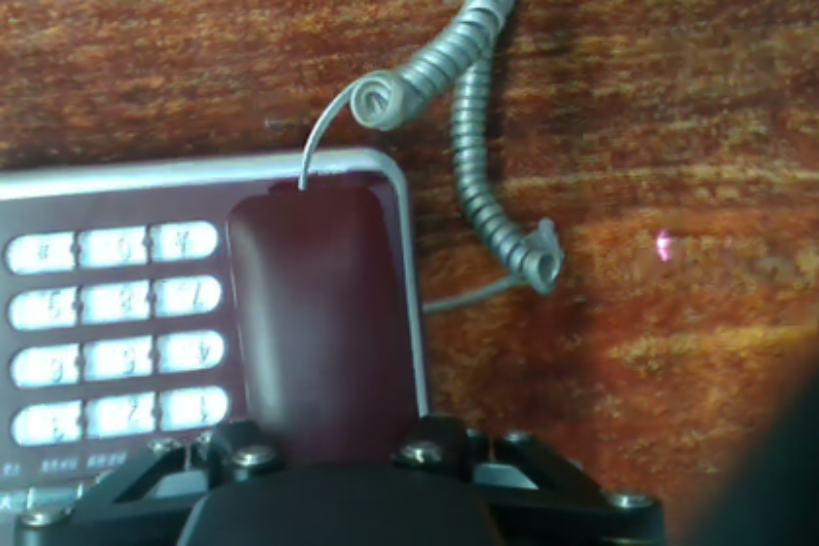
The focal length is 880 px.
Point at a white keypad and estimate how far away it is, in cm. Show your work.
Location: (39, 252)
Endpoints: (6, 256), (72, 251)
Apparent size = sqrt((72 - 6)^2 + (256 - 251)^2) = 66 px
True size ≈ 2.1 cm
Depth = focal length * true size / apparent size = 880 * 2.1 / 66 = 28.0 cm
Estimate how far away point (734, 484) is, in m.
0.35
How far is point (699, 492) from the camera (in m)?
0.35
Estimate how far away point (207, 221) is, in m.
0.30
